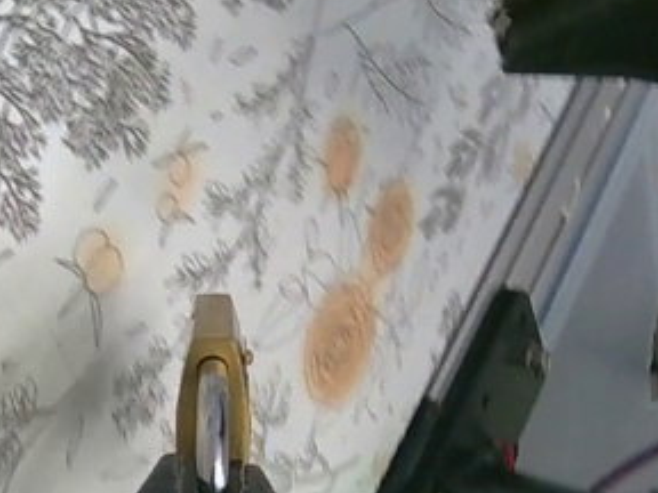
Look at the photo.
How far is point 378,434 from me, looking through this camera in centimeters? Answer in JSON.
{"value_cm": 30.4}
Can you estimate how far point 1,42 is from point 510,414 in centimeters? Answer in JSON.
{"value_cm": 28.9}
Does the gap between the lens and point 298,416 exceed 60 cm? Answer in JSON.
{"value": false}
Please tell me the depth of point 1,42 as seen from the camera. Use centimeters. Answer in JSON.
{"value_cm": 15.9}
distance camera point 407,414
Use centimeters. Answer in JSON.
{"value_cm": 32.1}
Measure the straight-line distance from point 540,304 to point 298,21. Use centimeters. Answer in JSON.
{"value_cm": 22.7}
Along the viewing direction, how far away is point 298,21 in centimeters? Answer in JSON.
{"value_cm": 23.3}
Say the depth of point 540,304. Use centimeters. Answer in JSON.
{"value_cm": 41.8}
